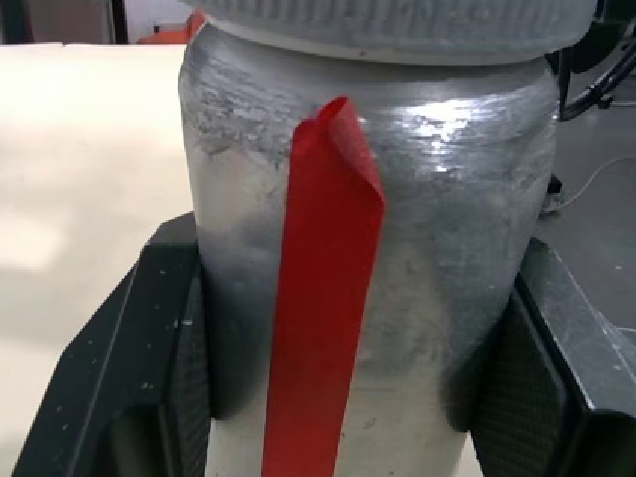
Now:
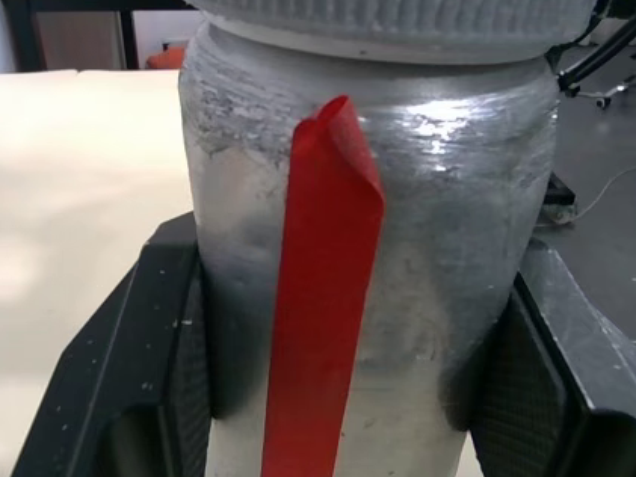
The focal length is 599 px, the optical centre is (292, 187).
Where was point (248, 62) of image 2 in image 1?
moved
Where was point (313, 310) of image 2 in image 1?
moved
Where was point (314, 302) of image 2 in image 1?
moved
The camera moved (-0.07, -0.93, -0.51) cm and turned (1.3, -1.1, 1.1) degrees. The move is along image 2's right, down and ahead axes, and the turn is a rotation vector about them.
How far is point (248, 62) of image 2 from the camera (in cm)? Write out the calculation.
Same point in image 1: it moved, so can't triangulate
Estimated depth ≈ 6.1 cm
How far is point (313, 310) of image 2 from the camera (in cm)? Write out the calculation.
Same point in image 1: it moved, so can't triangulate
Estimated depth ≈ 6.2 cm
